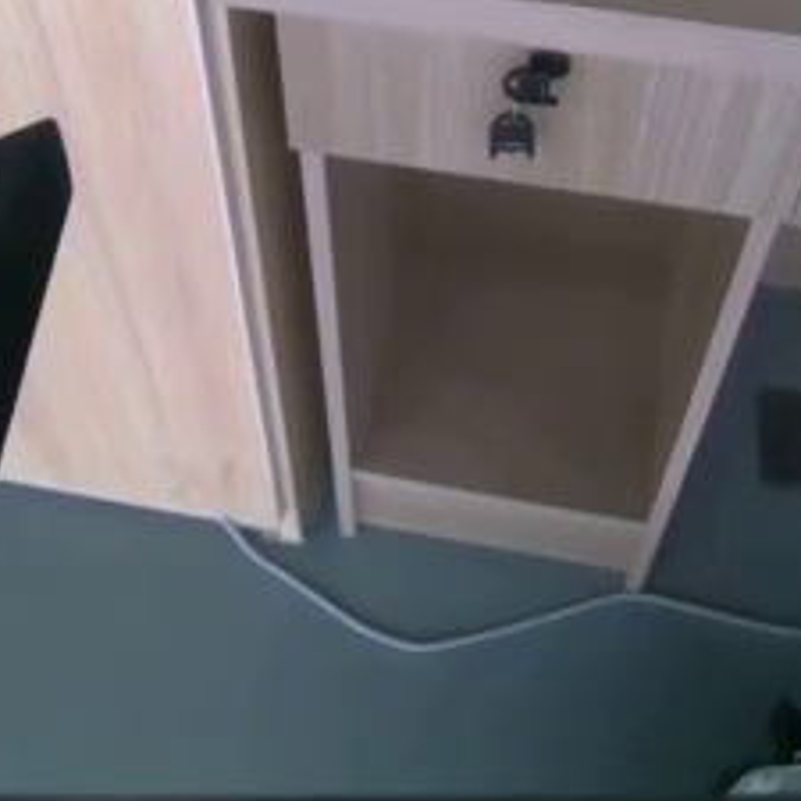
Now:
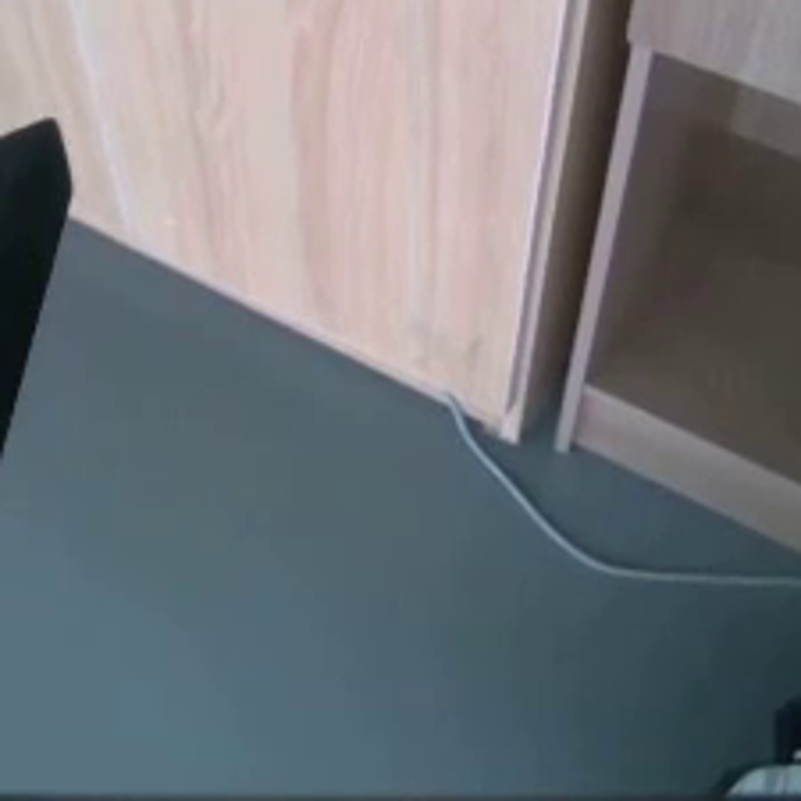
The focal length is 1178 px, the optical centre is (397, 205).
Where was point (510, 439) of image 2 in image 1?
[293, 539]
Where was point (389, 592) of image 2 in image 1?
[203, 748]
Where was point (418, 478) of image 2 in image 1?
[205, 611]
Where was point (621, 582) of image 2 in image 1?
[438, 656]
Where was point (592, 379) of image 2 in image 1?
[359, 463]
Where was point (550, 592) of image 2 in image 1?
[369, 692]
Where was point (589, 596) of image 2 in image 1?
[409, 682]
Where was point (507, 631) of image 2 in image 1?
[335, 749]
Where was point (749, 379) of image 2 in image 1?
[513, 414]
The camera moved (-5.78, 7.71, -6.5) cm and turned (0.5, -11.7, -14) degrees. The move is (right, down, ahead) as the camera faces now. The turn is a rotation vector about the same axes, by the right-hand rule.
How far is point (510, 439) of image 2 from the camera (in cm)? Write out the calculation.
In image 1: (293, 539)
Lens distortion: small
With the camera's turn undone = (293, 539) rotated by (-0.5, 11.7, 14) degrees = (453, 543)
Shift in y = 543 - 439 = 104 px
Pixels from centre = 543 - 205 = 338 px
Depth = (focal length · move down - pixels from centre · move ahead) / shift = (1178 · 7.71 - 338 · (-6.5)) / 104 = (9082.38 - (-2197)) / 104 = 11279.38 / 104 = 108.5 cm
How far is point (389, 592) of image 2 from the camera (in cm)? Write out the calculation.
In image 1: (203, 748)
Lens distortion: small
With the camera's turn undone = (203, 748) rotated by (-0.5, 11.7, 14) degrees = (319, 715)
Shift in y = 715 - 592 = 123 px
Pixels from centre = 715 - 205 = 510 px
Depth = (focal length · move down - pixels from centre · move ahead) / shift = (1178 · 7.71 - 510 · (-6.5)) / 123 = (9082.38 - (-3315)) / 123 = 12397.38 / 123 = 100.8 cm
